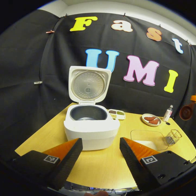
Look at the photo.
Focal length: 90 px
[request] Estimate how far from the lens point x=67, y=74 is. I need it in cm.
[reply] Approximately 85.2 cm
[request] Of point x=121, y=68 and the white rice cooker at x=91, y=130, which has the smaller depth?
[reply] The white rice cooker at x=91, y=130
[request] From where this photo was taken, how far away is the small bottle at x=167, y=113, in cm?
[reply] Approximately 65.3 cm
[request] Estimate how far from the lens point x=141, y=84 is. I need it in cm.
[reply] Approximately 77.6 cm
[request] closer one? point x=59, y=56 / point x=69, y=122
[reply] Point x=69, y=122
